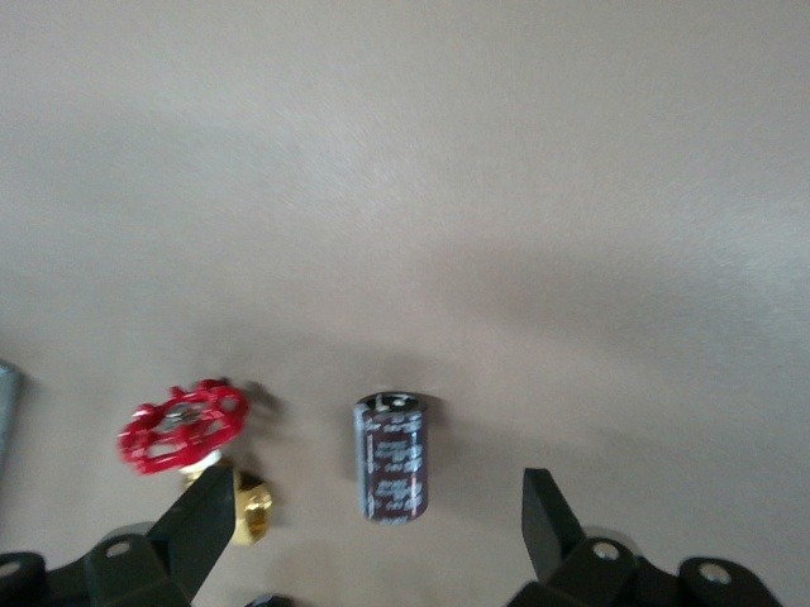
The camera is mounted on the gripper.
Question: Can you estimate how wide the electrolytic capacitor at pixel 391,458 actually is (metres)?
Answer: around 0.03 m

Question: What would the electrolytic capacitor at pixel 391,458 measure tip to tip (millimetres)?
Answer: around 53 mm

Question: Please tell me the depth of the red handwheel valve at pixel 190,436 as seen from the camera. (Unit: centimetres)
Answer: around 19 cm

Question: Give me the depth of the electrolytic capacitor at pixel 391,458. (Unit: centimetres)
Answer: around 19 cm

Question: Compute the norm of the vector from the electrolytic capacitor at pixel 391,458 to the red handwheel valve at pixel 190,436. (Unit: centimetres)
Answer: around 8 cm

